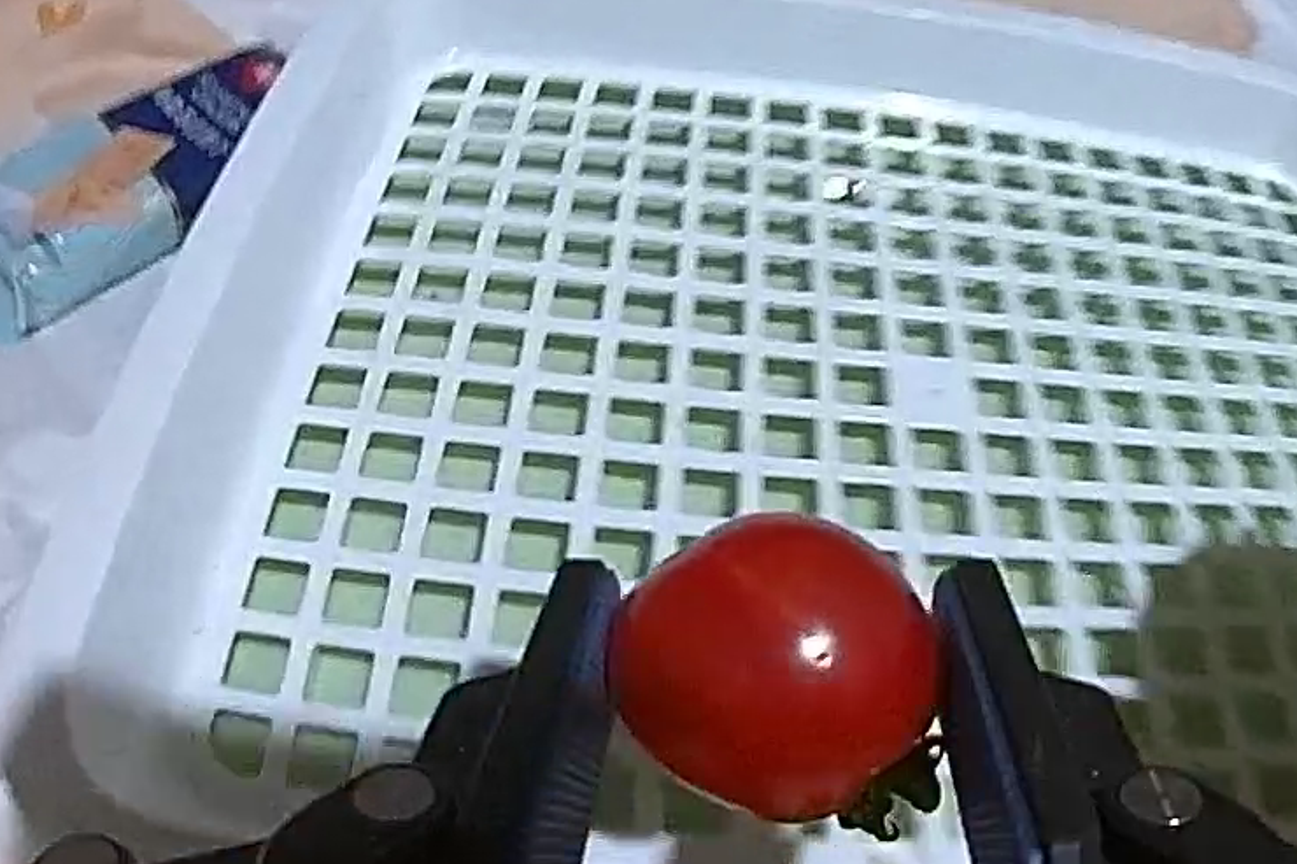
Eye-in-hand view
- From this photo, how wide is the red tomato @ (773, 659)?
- Approximately 0.031 m.
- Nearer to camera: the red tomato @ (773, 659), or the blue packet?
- Looks like the red tomato.
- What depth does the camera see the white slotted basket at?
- Estimated at 0.242 m.
